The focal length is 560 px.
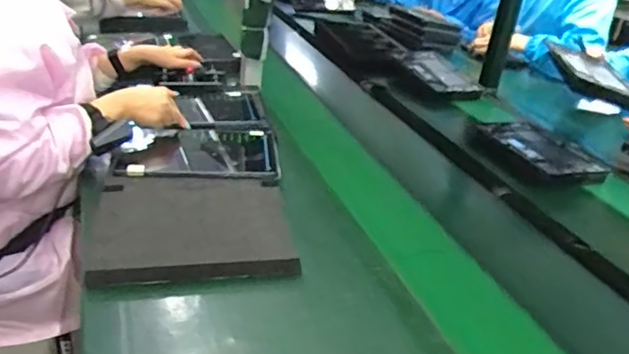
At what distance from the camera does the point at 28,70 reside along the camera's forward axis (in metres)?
0.766

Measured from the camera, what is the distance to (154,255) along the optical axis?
2.276 ft

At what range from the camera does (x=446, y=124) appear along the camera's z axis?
1.426 meters

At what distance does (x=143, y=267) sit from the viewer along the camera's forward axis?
2.221 ft

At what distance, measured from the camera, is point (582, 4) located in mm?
1719

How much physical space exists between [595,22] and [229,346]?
5.317ft

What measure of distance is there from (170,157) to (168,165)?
0.046ft

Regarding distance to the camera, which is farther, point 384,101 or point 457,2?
point 457,2

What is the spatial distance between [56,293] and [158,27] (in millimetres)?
902

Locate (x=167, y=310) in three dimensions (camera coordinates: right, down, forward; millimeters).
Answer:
(-170, 155, 645)

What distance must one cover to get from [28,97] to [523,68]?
5.277 feet

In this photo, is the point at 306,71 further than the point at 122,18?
Yes

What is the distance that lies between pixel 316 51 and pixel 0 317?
1290 millimetres

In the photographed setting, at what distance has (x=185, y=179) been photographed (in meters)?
0.854

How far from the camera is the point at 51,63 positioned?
0.793 m

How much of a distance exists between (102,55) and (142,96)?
314 mm

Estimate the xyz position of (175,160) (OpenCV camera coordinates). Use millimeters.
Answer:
(-236, -28, 950)

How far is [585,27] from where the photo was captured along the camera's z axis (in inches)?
67.16

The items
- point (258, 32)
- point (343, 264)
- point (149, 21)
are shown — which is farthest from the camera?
point (149, 21)

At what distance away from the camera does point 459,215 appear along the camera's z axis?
1.611 meters

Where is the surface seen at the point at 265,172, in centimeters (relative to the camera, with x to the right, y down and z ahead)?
(-7.7, -0.6, 89.0)

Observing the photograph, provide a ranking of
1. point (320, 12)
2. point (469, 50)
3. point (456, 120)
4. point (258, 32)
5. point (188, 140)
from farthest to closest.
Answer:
point (320, 12) → point (469, 50) → point (456, 120) → point (258, 32) → point (188, 140)

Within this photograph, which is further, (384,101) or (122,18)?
(122,18)
